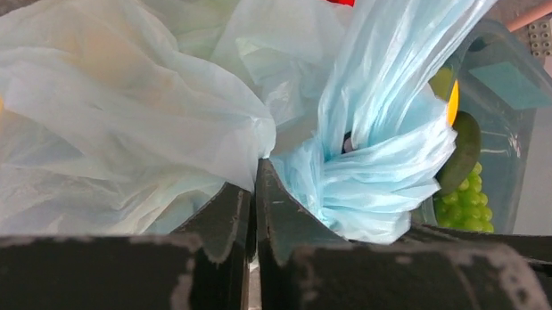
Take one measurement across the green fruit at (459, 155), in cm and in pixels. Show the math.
True size: about 9.0 cm
Endpoints: (447, 193), (473, 117)
Apparent size = sqrt((473 - 447)^2 + (193 - 117)^2) = 80 px
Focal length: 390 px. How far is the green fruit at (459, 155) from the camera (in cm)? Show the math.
Depth = focal length * true size / apparent size = 390 * 9.0 / 80 = 43.9 cm
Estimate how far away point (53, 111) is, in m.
0.191
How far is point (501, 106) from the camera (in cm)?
53.3
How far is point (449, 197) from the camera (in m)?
0.460
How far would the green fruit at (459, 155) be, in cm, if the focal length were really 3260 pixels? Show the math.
Depth = focal length * true size / apparent size = 3260 * 9.0 / 80 = 366.8 cm
